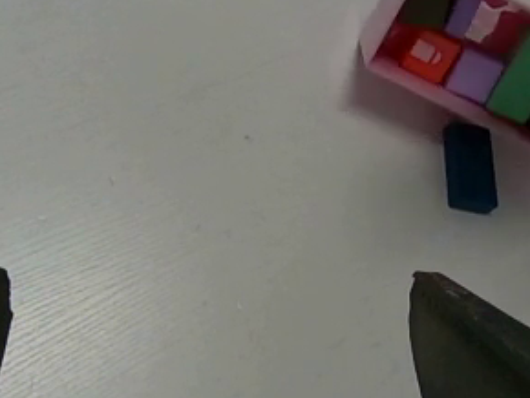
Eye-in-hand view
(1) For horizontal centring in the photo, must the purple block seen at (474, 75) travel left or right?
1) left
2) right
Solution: 1) left
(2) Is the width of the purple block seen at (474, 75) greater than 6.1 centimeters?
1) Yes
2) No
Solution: 2) No
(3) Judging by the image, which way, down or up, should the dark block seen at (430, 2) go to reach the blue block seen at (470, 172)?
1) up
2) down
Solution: 2) down
